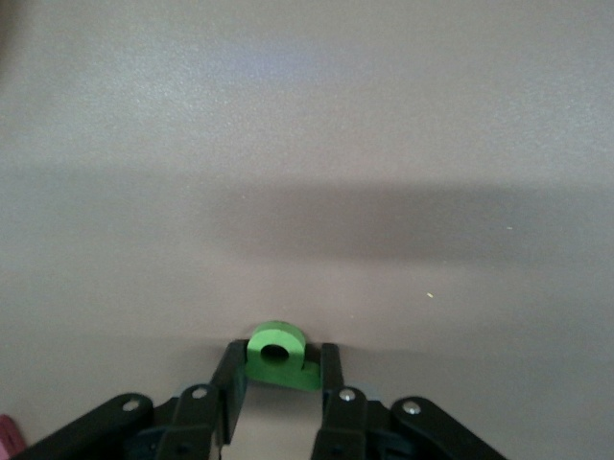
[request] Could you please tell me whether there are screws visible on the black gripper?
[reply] Yes, several are visible.
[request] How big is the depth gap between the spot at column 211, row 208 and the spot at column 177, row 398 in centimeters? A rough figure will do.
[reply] 2
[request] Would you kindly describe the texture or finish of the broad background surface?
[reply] It looks mostly smooth, with a fine grain and a soft sheen.
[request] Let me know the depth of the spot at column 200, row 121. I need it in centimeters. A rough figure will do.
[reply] 14
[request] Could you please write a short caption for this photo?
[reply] A black robotic gripper holds a small green piece above a plain greyish surface.
